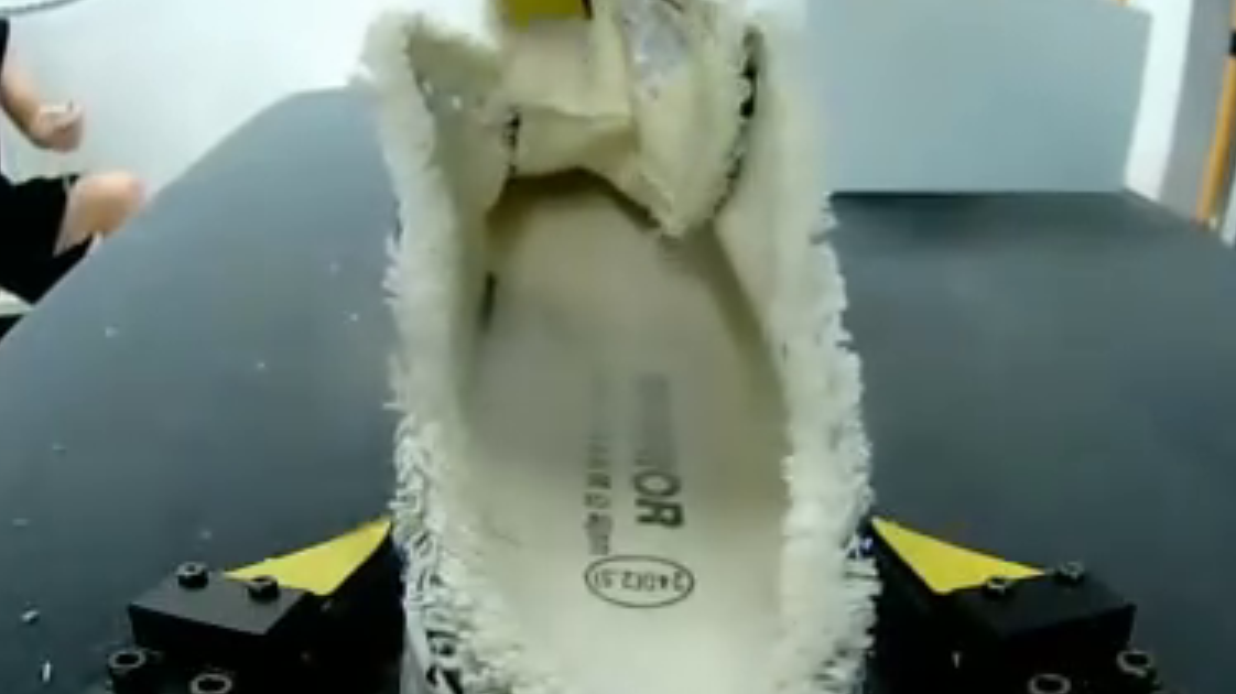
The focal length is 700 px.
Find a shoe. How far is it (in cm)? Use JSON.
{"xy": [629, 497], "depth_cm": 12.1}
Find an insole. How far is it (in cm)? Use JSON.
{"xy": [622, 404], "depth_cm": 14.1}
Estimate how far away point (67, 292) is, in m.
0.229
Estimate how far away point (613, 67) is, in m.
0.182
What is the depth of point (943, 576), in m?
0.084
